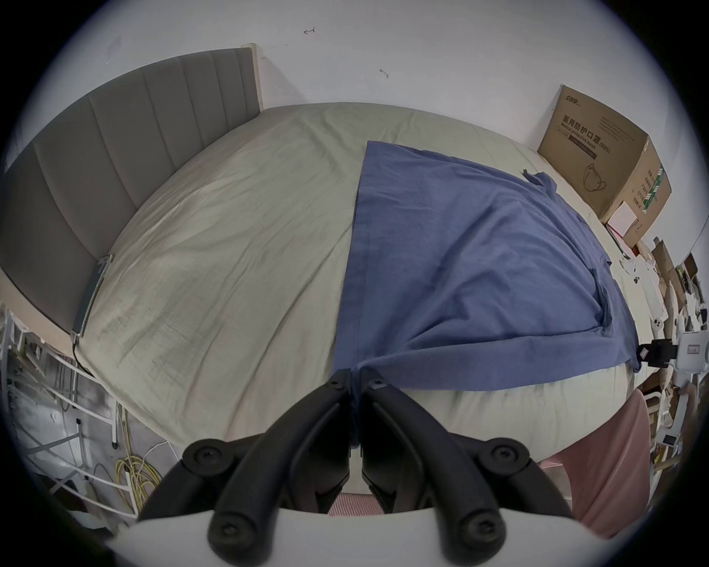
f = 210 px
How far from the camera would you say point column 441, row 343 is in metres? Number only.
0.159

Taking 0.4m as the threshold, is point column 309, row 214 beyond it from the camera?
No

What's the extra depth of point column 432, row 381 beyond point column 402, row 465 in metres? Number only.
0.086

